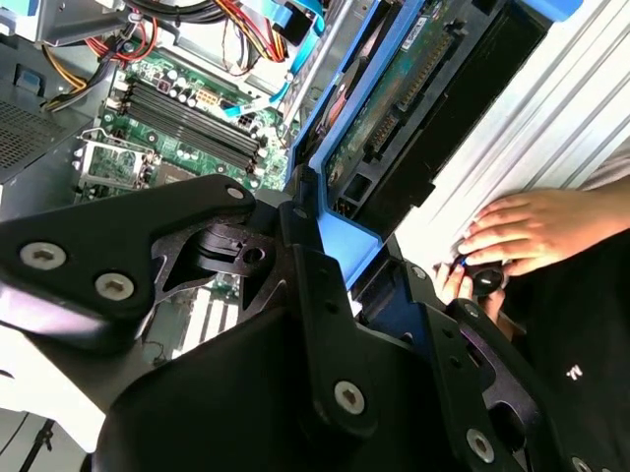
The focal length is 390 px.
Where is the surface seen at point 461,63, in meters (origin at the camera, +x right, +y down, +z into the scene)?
(0.041, -0.048, 0.108)

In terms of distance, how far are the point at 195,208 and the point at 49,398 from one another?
0.157 ft

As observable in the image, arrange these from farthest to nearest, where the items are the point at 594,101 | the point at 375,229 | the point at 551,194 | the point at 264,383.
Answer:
the point at 551,194 > the point at 594,101 > the point at 375,229 > the point at 264,383

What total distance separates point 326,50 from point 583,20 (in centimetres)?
30.4

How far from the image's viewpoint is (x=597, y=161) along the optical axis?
1.497ft

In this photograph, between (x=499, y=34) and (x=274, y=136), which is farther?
(x=274, y=136)

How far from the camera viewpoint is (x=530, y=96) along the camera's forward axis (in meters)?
0.414

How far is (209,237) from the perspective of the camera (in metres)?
0.104

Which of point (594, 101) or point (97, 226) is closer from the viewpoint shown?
point (97, 226)

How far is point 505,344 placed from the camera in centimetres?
11.1

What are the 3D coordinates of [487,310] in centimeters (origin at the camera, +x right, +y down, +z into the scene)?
(23.3, 10.2, 51.9)

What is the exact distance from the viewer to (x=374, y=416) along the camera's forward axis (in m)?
0.064

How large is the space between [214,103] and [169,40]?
6.6cm

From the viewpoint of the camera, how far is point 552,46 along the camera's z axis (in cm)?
38.9

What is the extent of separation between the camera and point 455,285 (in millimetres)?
497

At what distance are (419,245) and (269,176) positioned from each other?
8.69 inches

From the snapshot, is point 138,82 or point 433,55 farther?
point 138,82

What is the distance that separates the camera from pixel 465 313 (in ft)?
0.384

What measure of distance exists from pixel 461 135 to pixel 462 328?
0.058m

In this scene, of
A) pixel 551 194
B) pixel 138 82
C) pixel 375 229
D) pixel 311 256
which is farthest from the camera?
pixel 551 194

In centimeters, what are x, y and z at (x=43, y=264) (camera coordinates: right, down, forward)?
(-4.4, 0.5, 6.3)

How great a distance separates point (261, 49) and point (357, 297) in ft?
0.814

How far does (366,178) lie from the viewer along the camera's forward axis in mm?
129
